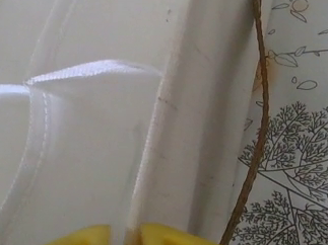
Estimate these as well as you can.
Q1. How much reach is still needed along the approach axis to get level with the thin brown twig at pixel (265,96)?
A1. ~10.4 cm

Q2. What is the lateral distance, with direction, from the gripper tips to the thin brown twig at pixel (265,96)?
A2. 7.0 cm right

